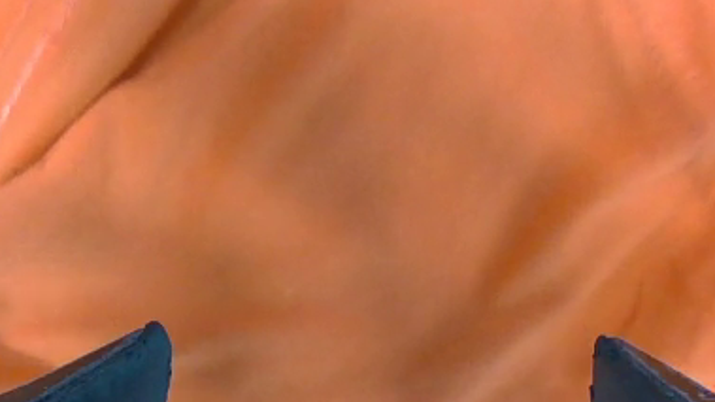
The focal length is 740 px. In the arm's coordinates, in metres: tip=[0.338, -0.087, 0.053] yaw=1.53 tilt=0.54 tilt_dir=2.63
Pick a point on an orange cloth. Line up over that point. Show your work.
Orange cloth: pixel (399, 100)
Spot straight below the gripper: (341, 268)
Offset right in the image ≈ 0.014 m
Offset up in the image ≈ 0.042 m
Image right, in the arm's axes = (cos(yaw), sin(yaw)) = (cos(1.53), sin(1.53)) = (0.041, 0.999)
Image up, in the arm's axes = (-sin(yaw), cos(yaw)) = (-0.999, 0.041)
Move = offset right × image right + offset up × image up = 0.014 × (0.041, 0.999) + 0.042 × (-0.999, 0.041) = (-0.041, 0.016) m
New position = tip + move = (0.338, -0.087) + (-0.041, 0.016) = (0.297, -0.071) m
Distance to move = √((-0.041)² + 0.016²) = 0.044 m
Lined up before the move (within 0.02 m)? 0.044 ≥ 0.02, so no
